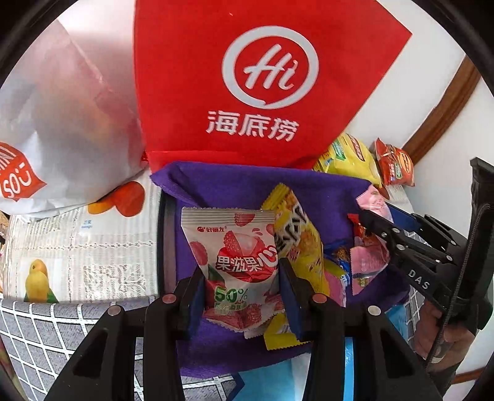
(1) Looking at the picture, what's the actual width of the white strawberry-print snack packet?
Solution: 4.5 cm
